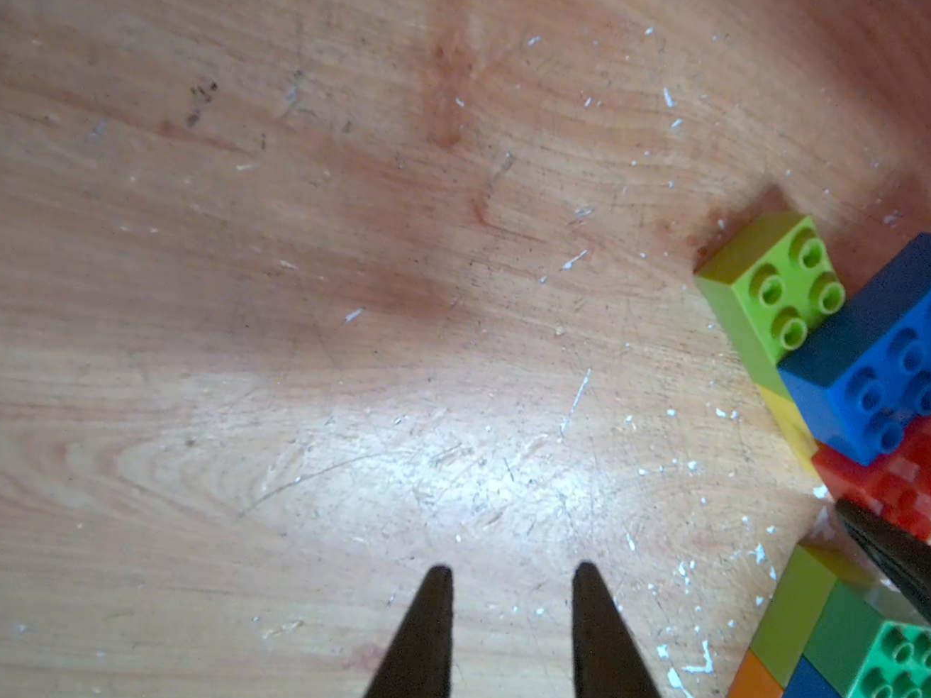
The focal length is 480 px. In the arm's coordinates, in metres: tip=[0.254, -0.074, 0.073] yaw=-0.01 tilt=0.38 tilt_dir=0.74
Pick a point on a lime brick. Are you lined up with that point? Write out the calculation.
Lime brick: pixel (813, 571)
Going straight down, the gripper lands at: (459, 453)
Error right in the image ~ 0.138 m
Error up in the image ~ -0.063 m
Image right, in the arm's axes = (cos(yaw), sin(yaw)) = (cos(-0.01), sin(-0.01)) = (1.000, -0.010)
Image up, in the arm's axes = (-sin(yaw), cos(yaw)) = (0.010, 1.000)
Move = error right * image right + error up * image up = 0.138 * (1.000, -0.010) + (-0.063) * (0.010, 1.000) = (0.137, -0.064) m
Goal = tip + move = (0.254, -0.074) + (0.137, -0.064) = (0.391, -0.138) m
Distance to move = sqrt(0.137**2 + (-0.064)**2) = 0.151 m
Lined up (within 0.02 m)? 0.151 >= 0.02, so no
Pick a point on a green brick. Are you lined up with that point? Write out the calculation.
Green brick: pixel (875, 650)
Going straight down, the gripper lands at: (459, 453)
Error right in the image ~ 0.136 m
Error up in the image ~ -0.071 m
Image right, in the arm's axes = (cos(yaw), sin(yaw)) = (cos(-0.01), sin(-0.01)) = (1.000, -0.010)
Image up, in the arm's axes = (-sin(yaw), cos(yaw)) = (0.010, 1.000)
Move = error right * image right + error up * image up = 0.136 * (1.000, -0.010) + (-0.071) * (0.010, 1.000) = (0.135, -0.072) m
Goal = tip + move = (0.254, -0.074) + (0.135, -0.072) = (0.389, -0.146) m
Distance to move = sqrt(0.135**2 + (-0.072)**2) = 0.153 m
Lined up (within 0.02 m)? 0.153 >= 0.02, so no
